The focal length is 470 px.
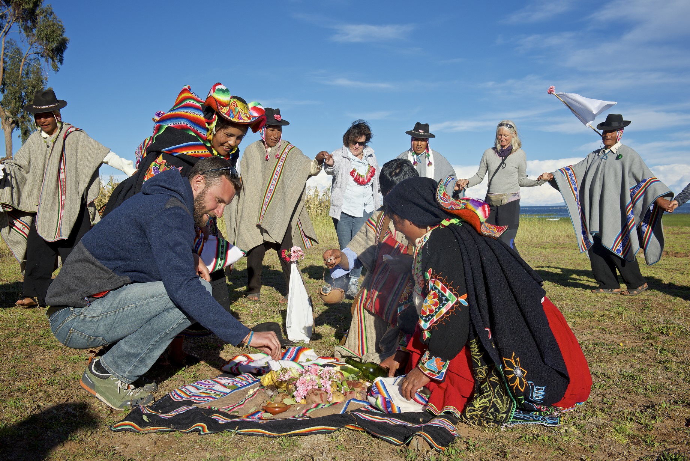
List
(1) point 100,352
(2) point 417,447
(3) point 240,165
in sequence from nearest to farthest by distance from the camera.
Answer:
(2) point 417,447 < (1) point 100,352 < (3) point 240,165

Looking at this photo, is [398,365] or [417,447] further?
[398,365]

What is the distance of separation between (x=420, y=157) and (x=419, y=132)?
0.40m

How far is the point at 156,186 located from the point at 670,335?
183 inches

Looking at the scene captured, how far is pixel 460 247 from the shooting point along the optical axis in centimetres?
260

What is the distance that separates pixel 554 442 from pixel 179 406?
2125mm

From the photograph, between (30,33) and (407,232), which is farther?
(30,33)

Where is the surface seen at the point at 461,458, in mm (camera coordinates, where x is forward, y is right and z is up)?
(2363, 585, -1141)

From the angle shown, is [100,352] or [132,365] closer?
[132,365]

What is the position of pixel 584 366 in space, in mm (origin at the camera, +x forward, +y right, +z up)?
(2697, 1369, -779)

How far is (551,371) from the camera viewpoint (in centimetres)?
254

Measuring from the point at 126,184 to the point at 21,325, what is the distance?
2224mm

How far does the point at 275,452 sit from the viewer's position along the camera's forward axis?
240cm

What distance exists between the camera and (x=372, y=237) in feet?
12.8

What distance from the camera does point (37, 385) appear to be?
3.17 m

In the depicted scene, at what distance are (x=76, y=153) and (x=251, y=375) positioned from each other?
3.49 metres

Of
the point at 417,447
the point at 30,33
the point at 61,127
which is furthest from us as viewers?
the point at 30,33

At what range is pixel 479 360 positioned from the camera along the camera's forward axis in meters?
2.64

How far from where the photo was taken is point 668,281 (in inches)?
291

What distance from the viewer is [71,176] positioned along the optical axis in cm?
524

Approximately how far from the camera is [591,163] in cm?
680

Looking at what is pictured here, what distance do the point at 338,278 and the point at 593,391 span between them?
2.02m

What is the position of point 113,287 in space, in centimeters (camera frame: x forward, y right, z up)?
(278, -136, -34)
